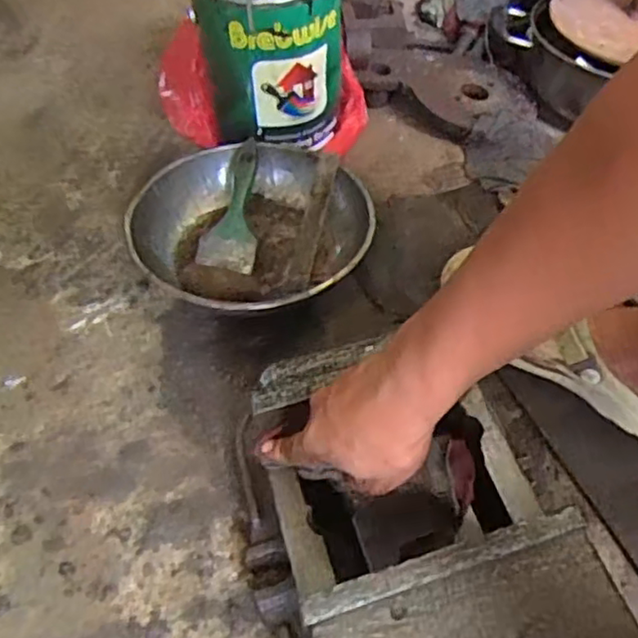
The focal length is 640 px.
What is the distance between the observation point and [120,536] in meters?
0.532

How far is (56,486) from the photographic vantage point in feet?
1.855

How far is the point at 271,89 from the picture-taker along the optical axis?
74.6 cm

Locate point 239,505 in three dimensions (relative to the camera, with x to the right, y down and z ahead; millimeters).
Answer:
(-65, 152, 536)

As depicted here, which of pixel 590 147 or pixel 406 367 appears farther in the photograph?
pixel 406 367

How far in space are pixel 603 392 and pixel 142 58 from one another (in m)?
0.896

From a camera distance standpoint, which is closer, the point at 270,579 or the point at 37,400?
the point at 270,579

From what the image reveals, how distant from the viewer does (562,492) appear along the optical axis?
0.535 meters

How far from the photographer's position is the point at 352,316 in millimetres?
666

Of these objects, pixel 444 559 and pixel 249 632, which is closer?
pixel 444 559

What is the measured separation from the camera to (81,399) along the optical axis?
24.32 inches

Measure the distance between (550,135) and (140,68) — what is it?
65.0 cm

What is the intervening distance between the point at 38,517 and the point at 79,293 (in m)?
0.249

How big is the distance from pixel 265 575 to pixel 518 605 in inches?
8.35

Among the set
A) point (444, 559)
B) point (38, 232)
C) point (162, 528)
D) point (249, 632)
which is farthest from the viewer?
point (38, 232)

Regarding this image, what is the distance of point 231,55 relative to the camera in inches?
28.64

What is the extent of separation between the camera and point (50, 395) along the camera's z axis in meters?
0.623

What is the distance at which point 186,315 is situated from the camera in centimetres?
66.9

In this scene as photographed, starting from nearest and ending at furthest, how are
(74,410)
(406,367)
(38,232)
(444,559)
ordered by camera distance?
(406,367), (444,559), (74,410), (38,232)

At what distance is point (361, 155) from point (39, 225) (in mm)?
406

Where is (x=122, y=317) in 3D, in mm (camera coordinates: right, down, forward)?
(-203, -2, 683)

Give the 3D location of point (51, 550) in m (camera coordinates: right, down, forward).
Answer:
(-0.210, 0.183, 0.529)

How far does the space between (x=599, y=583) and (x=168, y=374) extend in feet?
1.369
